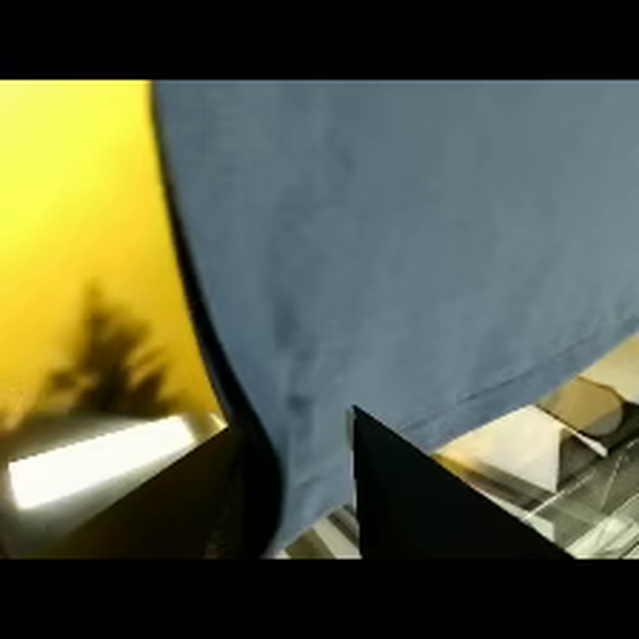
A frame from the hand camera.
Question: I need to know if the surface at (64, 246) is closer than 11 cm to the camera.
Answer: nope

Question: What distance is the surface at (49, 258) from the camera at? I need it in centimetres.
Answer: 14.4

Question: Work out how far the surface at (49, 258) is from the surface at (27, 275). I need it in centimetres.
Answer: 0.6

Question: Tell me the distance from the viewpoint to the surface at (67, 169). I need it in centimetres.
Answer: 13.7

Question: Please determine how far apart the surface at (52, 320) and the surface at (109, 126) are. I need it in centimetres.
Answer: 4.5

